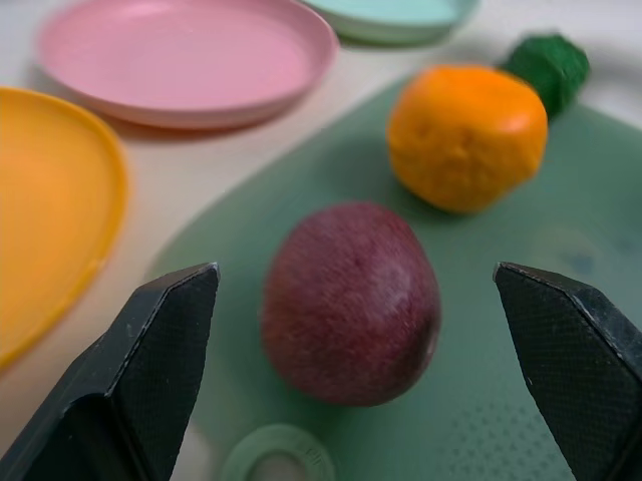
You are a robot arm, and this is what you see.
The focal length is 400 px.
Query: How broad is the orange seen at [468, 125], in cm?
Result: approx. 6.9 centimetres
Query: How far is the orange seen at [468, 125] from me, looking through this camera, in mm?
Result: approx. 162 millimetres
